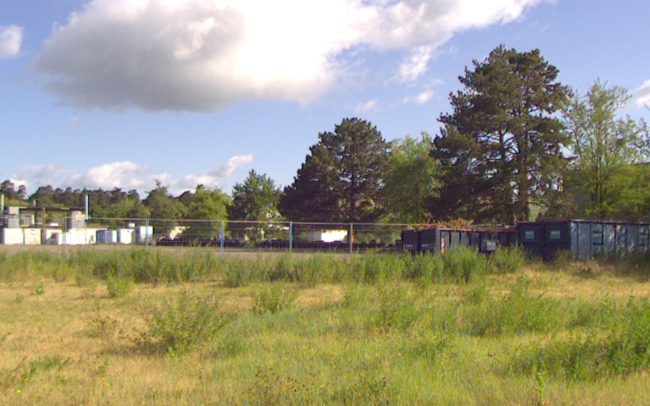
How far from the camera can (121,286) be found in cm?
1578

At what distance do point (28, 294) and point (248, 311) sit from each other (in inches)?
241

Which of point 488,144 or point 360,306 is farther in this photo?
point 488,144

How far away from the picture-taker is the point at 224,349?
8663mm

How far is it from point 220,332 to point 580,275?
48.5ft

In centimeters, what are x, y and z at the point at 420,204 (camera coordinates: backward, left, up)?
(-6765, -888, -18)

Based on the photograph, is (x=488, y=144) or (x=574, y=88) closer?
(x=574, y=88)

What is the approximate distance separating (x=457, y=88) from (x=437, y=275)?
175 ft

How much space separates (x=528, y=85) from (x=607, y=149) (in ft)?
46.8

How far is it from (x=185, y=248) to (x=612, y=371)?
43.3 ft

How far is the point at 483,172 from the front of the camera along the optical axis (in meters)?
61.8

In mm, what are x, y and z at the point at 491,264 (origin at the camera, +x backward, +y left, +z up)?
(-21994, -5000, -1804)

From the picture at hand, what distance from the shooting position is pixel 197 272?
18.8 metres

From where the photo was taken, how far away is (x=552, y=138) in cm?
7090

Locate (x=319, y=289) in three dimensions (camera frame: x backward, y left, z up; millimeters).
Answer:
(-16607, 133, -1913)

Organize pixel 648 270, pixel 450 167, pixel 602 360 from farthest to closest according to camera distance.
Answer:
pixel 450 167
pixel 648 270
pixel 602 360

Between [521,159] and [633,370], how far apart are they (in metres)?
60.2

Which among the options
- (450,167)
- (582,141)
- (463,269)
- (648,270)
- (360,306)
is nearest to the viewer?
(360,306)

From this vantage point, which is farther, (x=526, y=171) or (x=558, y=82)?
(x=558, y=82)

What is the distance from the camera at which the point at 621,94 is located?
205ft

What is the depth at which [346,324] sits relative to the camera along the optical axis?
10.4m

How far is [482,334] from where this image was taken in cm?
940

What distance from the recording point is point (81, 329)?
33.1 feet
